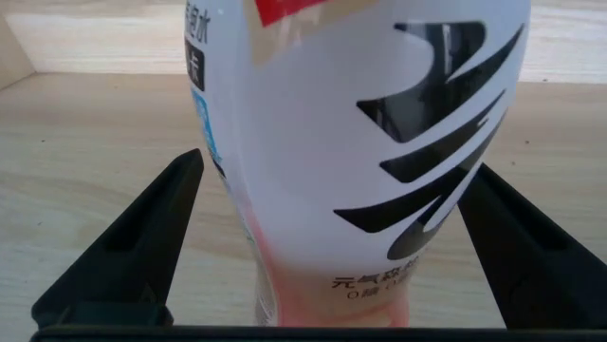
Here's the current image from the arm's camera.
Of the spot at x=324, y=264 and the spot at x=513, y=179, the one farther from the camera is the spot at x=513, y=179.
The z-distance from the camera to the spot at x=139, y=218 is 8.1 cm.
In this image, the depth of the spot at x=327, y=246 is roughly 6.8 cm.
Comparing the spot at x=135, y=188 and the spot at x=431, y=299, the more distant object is the spot at x=135, y=188.
